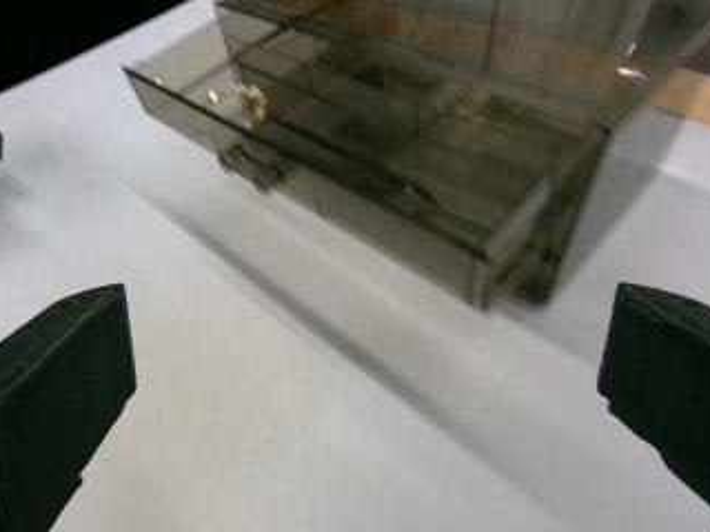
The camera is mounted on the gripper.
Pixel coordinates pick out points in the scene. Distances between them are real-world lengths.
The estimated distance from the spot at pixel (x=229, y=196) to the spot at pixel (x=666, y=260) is 26.1 centimetres.
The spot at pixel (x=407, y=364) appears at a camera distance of 23.4 centimetres.
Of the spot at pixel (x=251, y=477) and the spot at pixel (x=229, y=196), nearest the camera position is the spot at pixel (x=251, y=477).
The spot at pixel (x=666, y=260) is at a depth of 26.2 centimetres.
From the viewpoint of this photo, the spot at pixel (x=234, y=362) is 24.2 centimetres away.
